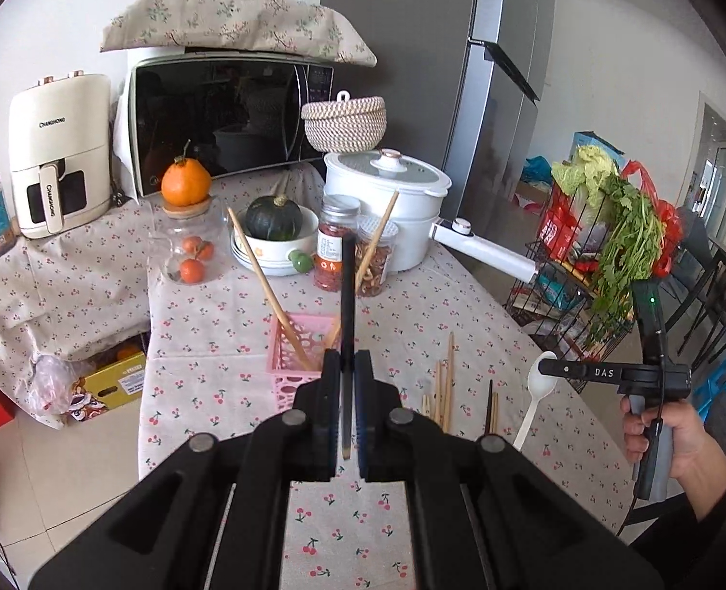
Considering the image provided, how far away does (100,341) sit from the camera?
0.42 meters

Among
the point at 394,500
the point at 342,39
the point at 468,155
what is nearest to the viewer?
the point at 394,500

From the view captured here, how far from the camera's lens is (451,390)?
14.51 inches

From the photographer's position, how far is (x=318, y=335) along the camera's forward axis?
0.31 meters

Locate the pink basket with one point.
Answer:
(287,362)

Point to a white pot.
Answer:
(383,188)

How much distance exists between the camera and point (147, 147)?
1.163 ft

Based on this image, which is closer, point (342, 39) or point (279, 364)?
point (279, 364)

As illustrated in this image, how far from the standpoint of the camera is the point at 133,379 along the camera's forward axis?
19.44 inches

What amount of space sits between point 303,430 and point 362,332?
0.36 m

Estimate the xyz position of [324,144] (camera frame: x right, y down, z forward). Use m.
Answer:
(-0.070, -0.284, 0.507)

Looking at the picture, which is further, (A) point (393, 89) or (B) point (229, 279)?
(A) point (393, 89)

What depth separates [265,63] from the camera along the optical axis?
0.42m

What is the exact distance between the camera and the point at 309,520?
0.22m

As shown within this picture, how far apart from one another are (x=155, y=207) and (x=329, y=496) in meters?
0.57

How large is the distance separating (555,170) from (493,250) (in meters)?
0.20

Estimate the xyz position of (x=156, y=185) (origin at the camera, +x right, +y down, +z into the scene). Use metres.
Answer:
(-0.364, -0.192, 0.407)

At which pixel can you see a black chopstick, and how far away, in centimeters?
[346, 289], 12.9 centimeters

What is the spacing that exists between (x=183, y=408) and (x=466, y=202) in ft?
2.46

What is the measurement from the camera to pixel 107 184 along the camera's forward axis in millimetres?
389
